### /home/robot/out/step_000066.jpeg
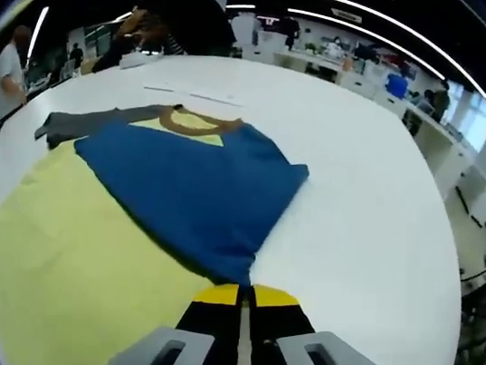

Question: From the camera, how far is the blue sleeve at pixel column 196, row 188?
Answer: about 15.1 cm

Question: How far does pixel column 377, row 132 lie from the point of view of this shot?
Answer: about 35.4 cm

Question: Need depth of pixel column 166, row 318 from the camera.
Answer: about 8.5 cm

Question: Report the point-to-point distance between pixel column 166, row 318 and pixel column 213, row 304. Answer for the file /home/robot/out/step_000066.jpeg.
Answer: about 4.0 cm

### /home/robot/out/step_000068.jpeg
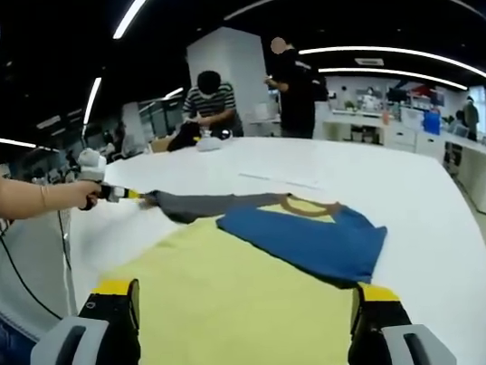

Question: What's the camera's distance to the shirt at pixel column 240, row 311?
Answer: about 18.1 cm

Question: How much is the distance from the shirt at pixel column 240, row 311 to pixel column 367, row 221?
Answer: about 25.5 cm

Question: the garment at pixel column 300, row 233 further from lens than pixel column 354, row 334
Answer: yes

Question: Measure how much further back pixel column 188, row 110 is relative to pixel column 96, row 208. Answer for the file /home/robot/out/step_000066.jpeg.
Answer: about 15.7 cm

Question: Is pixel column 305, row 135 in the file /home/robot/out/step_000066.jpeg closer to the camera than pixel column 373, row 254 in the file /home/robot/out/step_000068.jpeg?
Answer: no

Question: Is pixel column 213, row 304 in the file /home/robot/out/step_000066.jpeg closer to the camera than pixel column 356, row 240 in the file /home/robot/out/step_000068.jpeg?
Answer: yes

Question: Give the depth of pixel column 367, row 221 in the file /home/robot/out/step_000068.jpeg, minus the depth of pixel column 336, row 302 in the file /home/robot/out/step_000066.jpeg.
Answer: 18.1 cm

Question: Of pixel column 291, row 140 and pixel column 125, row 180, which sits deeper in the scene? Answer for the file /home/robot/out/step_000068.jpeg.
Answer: pixel column 291, row 140

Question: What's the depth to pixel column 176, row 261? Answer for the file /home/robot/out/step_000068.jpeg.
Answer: about 27.0 cm

